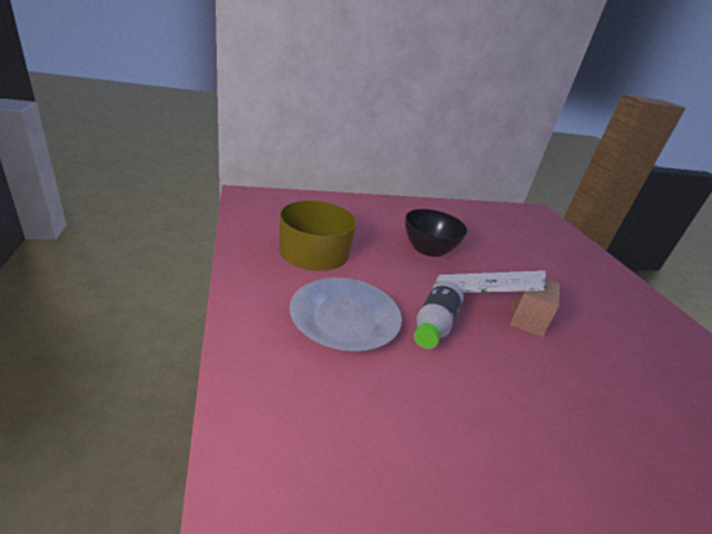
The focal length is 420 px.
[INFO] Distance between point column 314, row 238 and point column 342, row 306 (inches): 4.3
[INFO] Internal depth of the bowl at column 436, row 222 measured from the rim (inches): 1.7
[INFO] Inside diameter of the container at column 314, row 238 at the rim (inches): 4.6
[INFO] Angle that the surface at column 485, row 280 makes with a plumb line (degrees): 65
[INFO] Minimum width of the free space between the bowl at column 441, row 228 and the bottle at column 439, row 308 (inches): 4.4
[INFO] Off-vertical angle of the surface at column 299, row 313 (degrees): 73
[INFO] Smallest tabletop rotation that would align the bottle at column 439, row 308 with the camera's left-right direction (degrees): 65
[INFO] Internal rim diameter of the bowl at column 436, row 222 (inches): 4.3
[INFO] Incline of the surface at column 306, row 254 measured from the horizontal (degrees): 88
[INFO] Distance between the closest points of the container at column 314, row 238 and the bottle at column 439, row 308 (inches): 5.7
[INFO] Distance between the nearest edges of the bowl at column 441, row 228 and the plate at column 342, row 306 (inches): 5.8
